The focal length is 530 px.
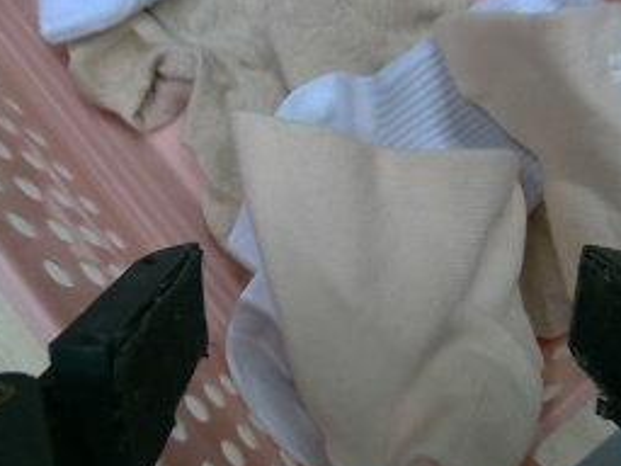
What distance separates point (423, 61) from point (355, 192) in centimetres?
6.2

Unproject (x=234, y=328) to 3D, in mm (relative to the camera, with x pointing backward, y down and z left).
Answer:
(-174, 31, 25)

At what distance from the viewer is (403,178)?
13.7 centimetres

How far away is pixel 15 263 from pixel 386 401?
3.70 inches

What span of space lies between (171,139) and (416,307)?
11.6 cm

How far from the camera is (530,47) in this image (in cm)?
13.5

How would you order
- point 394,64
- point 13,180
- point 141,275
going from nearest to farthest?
point 141,275 < point 13,180 < point 394,64

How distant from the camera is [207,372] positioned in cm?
16.4

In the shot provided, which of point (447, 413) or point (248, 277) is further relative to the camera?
point (248, 277)

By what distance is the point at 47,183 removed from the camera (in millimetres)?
163

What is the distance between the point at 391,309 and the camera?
0.440 ft

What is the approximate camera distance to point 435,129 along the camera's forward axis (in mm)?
172

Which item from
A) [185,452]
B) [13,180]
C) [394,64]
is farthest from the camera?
[394,64]

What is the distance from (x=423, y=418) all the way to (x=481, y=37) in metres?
0.107

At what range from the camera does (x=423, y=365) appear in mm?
136

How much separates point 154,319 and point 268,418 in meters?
0.108

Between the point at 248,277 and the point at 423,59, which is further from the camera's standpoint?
the point at 248,277

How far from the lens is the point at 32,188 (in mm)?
152

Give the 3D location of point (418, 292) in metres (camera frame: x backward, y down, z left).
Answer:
(-0.134, 0.015, -0.028)

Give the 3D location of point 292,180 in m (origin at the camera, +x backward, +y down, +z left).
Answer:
(-0.135, -0.013, 0.004)

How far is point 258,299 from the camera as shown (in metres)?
0.173

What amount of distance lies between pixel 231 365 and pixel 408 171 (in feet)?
0.279

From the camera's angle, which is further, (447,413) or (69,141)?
(69,141)
